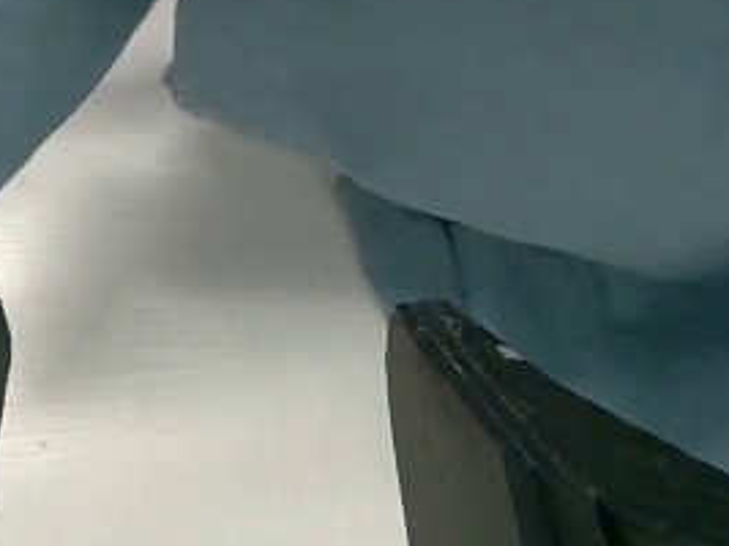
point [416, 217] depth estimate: 20.0 inches
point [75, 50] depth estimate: 12.2 inches
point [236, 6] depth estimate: 13.4 inches
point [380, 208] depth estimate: 20.2 inches
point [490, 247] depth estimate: 19.7 inches
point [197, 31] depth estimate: 14.1 inches
